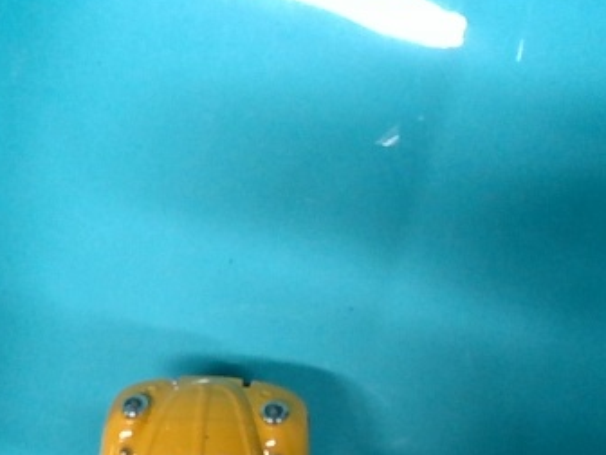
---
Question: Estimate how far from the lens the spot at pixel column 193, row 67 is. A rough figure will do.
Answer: 182 millimetres.

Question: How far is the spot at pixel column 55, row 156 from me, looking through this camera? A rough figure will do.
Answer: 191 millimetres.

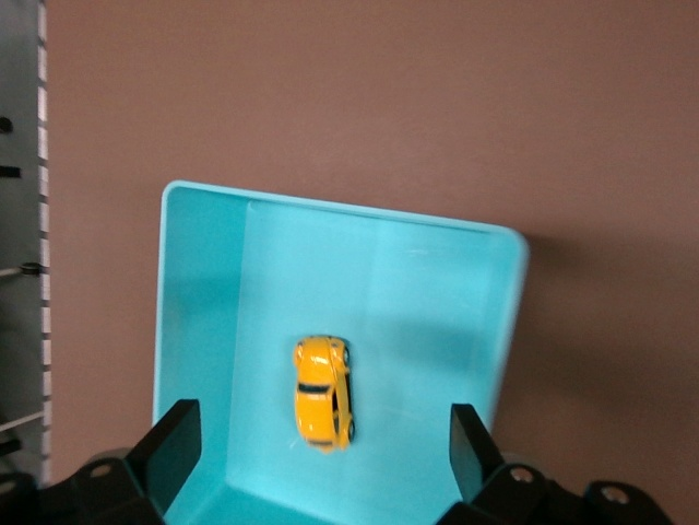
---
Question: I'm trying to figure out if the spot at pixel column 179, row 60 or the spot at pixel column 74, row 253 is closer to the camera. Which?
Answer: The spot at pixel column 179, row 60.

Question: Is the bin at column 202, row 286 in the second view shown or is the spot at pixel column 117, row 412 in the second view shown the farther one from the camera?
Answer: The spot at pixel column 117, row 412 in the second view shown.

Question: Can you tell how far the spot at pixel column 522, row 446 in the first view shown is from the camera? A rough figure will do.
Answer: 187 millimetres.

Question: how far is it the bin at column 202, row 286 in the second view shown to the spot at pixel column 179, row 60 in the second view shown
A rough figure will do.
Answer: 208 millimetres.

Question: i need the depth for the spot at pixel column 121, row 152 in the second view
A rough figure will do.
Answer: 414 millimetres.

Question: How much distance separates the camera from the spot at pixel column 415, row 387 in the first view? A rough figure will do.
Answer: 189 millimetres.

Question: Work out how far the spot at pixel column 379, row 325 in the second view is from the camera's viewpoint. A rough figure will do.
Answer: 368 millimetres.

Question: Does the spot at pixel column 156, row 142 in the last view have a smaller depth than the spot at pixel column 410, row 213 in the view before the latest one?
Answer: No.

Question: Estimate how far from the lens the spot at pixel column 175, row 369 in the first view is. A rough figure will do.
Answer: 199 millimetres.

